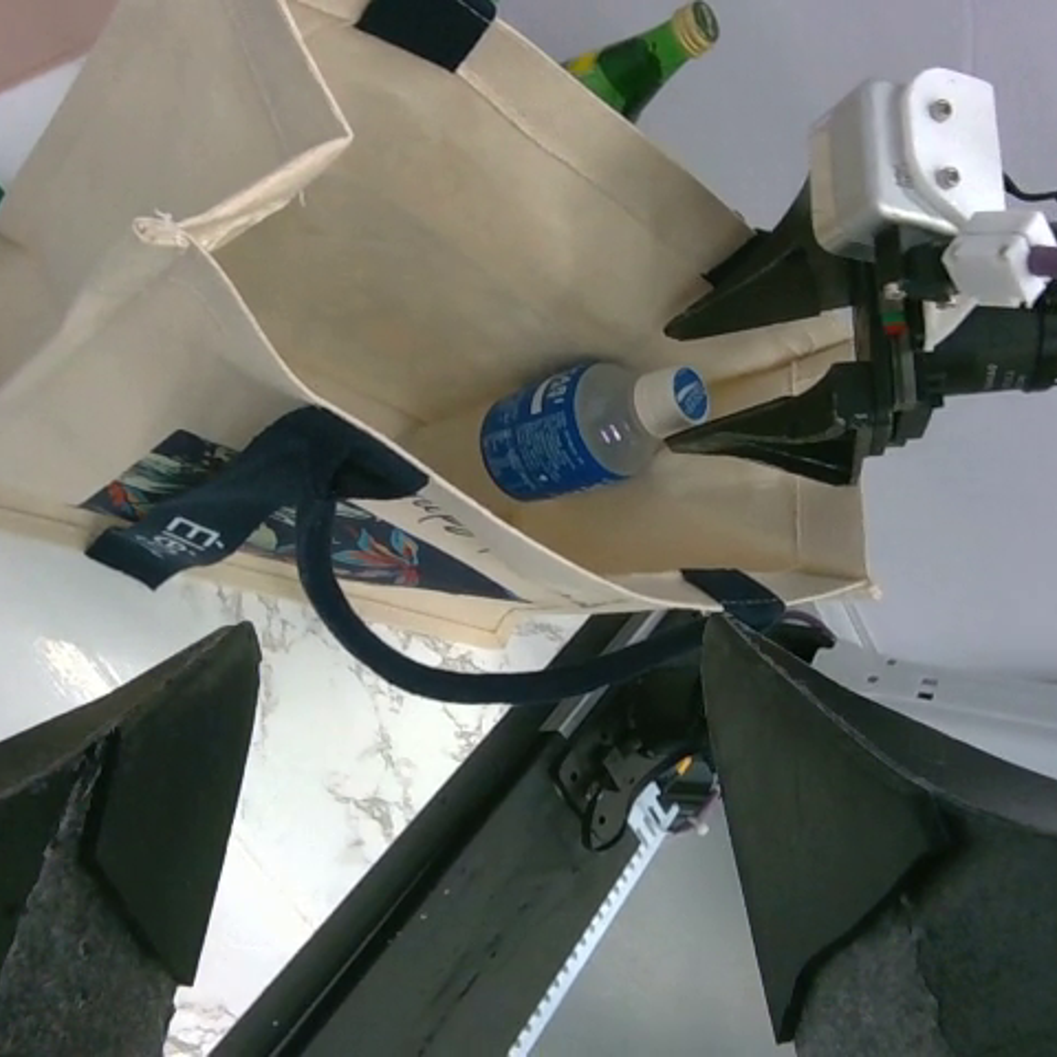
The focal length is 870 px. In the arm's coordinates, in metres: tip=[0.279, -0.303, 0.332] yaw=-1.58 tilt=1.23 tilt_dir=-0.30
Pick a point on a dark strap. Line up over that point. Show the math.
Dark strap: at (437, 31)
Going straight down, the gripper lands at: (50, 708)
Offset right in the image ≈ 0.038 m
Offset up in the image ≈ 0.203 m
Image right, in the arm's axes = (cos(yaw), sin(yaw)) = (cos(-1.58), sin(-1.58)) = (-0.009, -1.000)
Image up, in the arm's axes = (-sin(yaw), cos(yaw)) = (1.000, -0.009)
Move = offset right * image right + offset up * image up = 0.038 * (-0.009, -1.000) + 0.203 * (1.000, -0.009) = (0.203, -0.040) m
Goal = tip + move = (0.279, -0.303) + (0.203, -0.040) = (0.482, -0.343) m
Distance to move = sqrt(0.203^2 + (-0.040)^2) = 0.207 m
Lined up before moving (within 0.02 m)? 0.207 >= 0.02, so no
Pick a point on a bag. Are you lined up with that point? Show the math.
Bag: at (520, 230)
Going straight down, the gripper lands at: (50, 708)
Offset right in the image ≈ 0.121 m
Offset up in the image ≈ 0.194 m
Image right, in the arm's axes = (cos(yaw), sin(yaw)) = (cos(-1.58), sin(-1.58)) = (-0.009, -1.000)
Image up, in the arm's axes = (-sin(yaw), cos(yaw)) = (1.000, -0.009)
Move = offset right * image right + offset up * image up = 0.121 * (-0.009, -1.000) + 0.194 * (1.000, -0.009) = (0.193, -0.123) m
Goal = tip + move = (0.279, -0.303) + (0.193, -0.123) = (0.472, -0.426) m
Distance to move = sqrt(0.193^2 + (-0.123)^2) = 0.229 m
Lined up (within 0.02 m)? 0.229 >= 0.02, so no
